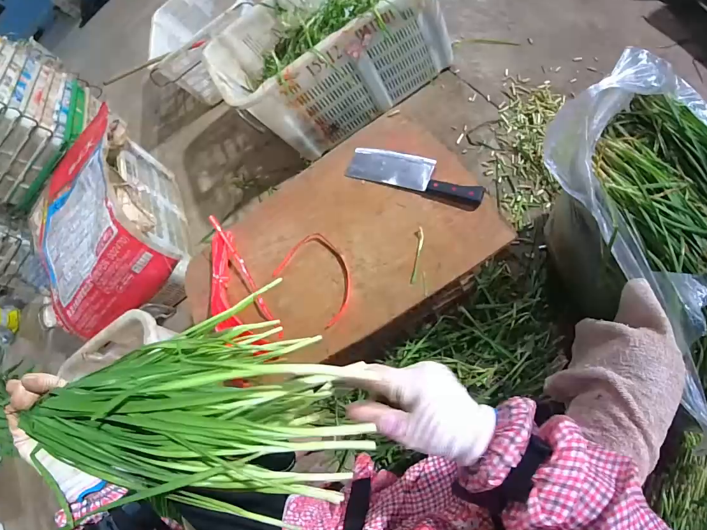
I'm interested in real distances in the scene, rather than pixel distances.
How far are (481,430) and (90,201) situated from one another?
1.134 meters

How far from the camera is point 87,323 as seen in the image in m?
0.933

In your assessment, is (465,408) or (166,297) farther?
(166,297)

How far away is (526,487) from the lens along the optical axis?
0.923 feet

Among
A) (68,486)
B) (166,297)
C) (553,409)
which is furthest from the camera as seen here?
(166,297)

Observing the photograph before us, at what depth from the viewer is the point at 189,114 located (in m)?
1.630

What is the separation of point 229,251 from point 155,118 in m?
1.435

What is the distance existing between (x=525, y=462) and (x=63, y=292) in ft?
3.833

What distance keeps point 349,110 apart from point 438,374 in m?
0.913

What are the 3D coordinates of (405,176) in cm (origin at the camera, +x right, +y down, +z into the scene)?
(9.5, -15.7, 69.0)

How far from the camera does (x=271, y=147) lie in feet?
4.297

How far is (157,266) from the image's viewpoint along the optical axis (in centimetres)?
92.0

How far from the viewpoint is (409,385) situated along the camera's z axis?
12.14 inches

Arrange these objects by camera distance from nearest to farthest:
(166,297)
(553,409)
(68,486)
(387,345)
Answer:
(68,486)
(553,409)
(387,345)
(166,297)

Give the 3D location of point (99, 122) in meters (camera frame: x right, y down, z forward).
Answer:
(-0.875, -0.544, 1.126)

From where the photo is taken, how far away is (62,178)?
114.2 cm

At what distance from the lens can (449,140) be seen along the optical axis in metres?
1.040

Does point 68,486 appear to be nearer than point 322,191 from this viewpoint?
Yes

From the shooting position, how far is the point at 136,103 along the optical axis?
1898 mm

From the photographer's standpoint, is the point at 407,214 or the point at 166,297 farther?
the point at 166,297

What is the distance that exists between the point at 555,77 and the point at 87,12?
19.916ft

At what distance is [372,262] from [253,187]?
0.748m

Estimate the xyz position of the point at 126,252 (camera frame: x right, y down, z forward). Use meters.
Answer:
(-0.558, -0.040, 0.859)
